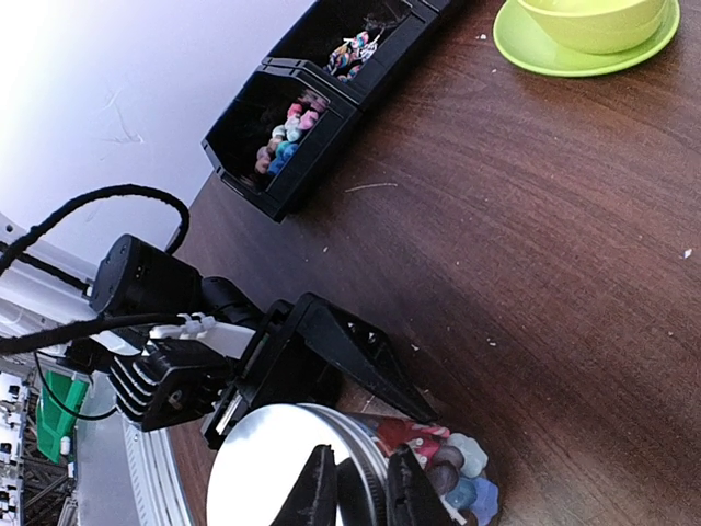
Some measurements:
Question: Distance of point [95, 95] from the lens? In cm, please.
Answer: 45.9

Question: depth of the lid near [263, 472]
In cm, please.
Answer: 11.2

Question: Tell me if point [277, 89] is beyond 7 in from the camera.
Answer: Yes

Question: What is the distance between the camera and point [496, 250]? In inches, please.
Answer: 8.0

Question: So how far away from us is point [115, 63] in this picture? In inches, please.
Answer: 17.8

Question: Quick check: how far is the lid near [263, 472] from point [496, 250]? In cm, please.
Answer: 16.5

